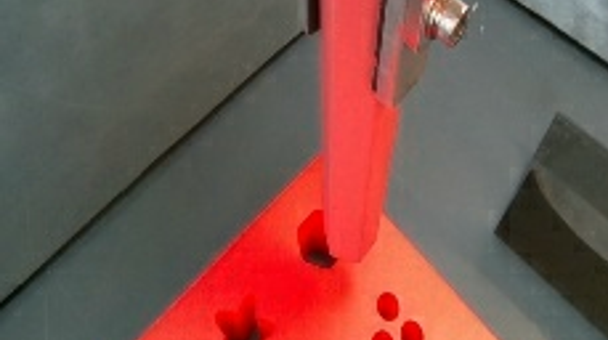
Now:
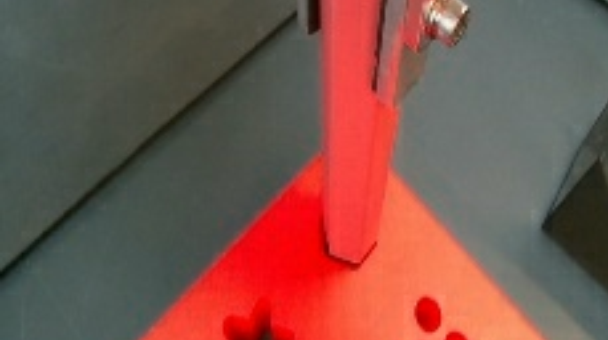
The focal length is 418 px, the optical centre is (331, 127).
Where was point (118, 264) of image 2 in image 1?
[126, 274]
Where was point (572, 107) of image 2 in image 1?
[527, 127]
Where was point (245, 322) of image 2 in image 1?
[234, 315]
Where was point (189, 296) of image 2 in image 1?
[187, 295]
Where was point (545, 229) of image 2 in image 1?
[497, 235]
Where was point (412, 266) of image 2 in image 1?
[375, 266]
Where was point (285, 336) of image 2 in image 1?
[267, 325]
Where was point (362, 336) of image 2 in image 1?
[331, 324]
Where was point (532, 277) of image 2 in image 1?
[486, 277]
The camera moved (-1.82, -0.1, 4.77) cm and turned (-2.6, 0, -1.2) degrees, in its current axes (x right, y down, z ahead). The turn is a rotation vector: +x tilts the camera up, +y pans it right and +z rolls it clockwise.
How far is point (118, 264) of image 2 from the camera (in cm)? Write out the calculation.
Match in image 1: (126, 274)
Lens distortion: small, but non-square pixels can throw off triangulation
Depth ≈ 27.7 cm
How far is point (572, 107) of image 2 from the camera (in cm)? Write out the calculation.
Match in image 1: (527, 127)
Lens distortion: small
Without the rotation = (527, 127) rotated by (2.6, 0, 1.2) degrees = (527, 112)
Disparity in x = 527 - 572 = -45 px
Pixels from centre = 527 - 331 = 196 px
Depth = (focal length * move right - pixels from centre * move ahead) / disparity = (418 * (-1.82) - 196 * 4.77) / (-45) = (-760.76 - 934.92) / (-45) = -1695.68 / (-45) = 37.7 cm
